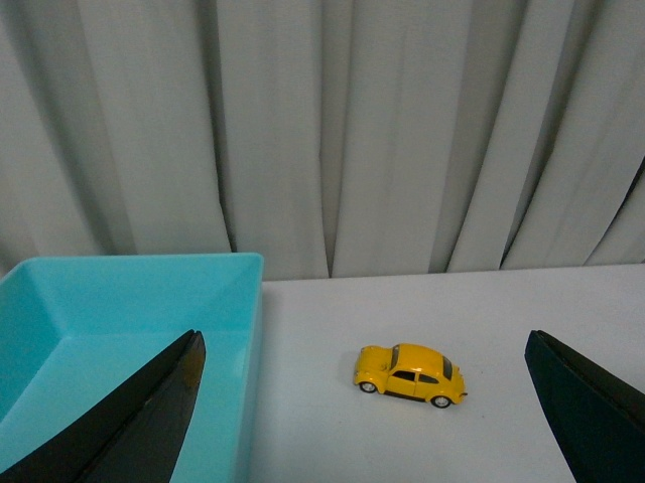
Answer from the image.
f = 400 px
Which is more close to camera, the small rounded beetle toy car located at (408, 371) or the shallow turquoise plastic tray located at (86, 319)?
the small rounded beetle toy car

